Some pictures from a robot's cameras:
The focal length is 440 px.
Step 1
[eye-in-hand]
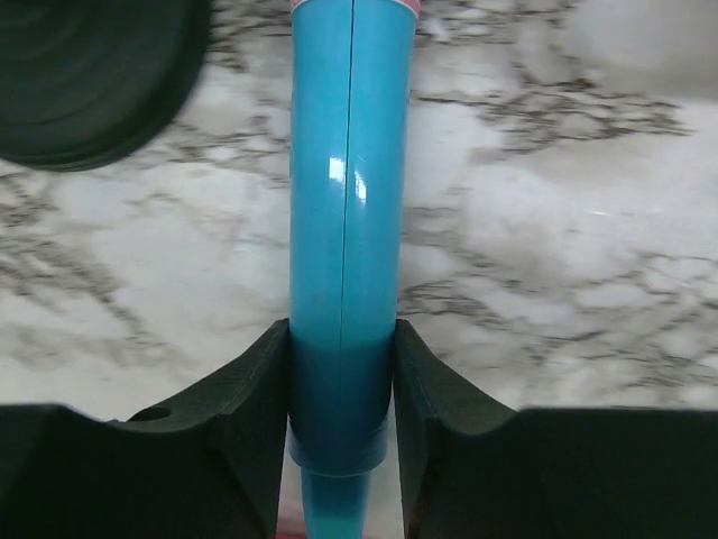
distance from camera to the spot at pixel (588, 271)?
around 0.152 m
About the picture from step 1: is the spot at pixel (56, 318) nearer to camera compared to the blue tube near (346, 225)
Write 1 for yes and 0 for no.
0
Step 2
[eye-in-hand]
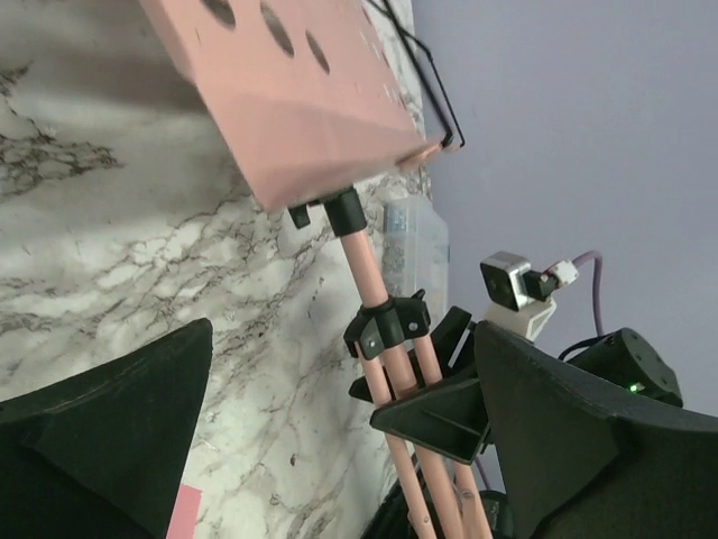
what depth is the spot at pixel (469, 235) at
around 0.747 m
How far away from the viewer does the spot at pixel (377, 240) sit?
around 0.531 m
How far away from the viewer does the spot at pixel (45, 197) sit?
around 0.203 m
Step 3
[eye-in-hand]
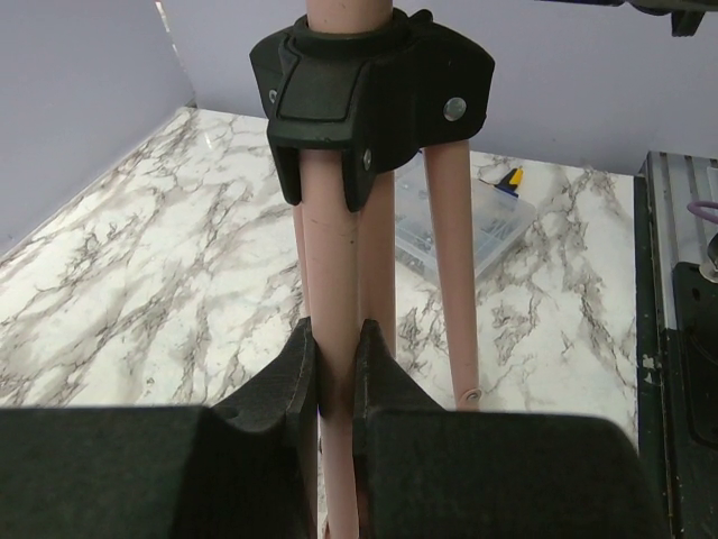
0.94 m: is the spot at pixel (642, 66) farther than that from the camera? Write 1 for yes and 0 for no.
0
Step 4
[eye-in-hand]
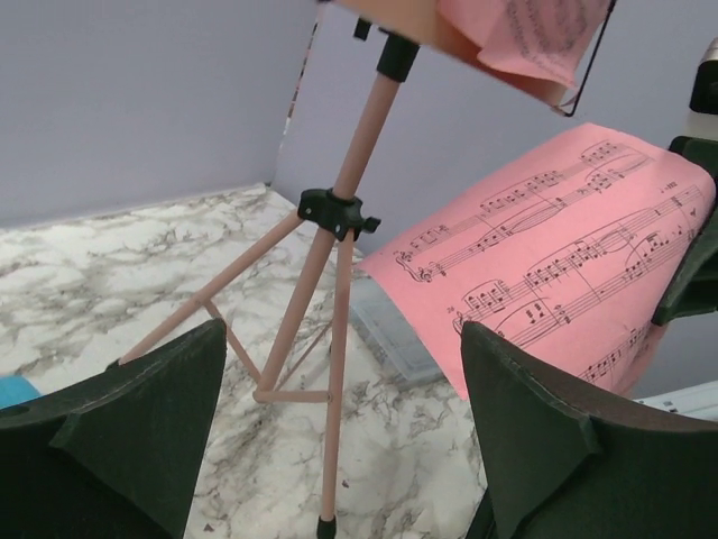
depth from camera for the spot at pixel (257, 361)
around 0.591 m
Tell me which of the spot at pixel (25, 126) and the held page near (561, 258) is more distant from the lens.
the spot at pixel (25, 126)
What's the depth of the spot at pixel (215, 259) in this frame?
around 0.732 m
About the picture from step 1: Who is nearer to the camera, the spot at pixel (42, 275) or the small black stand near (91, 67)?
the small black stand near (91, 67)
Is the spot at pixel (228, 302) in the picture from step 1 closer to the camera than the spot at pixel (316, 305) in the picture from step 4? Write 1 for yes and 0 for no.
1
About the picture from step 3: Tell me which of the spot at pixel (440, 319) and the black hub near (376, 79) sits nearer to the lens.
the black hub near (376, 79)
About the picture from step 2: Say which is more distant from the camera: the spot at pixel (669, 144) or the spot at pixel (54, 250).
the spot at pixel (669, 144)
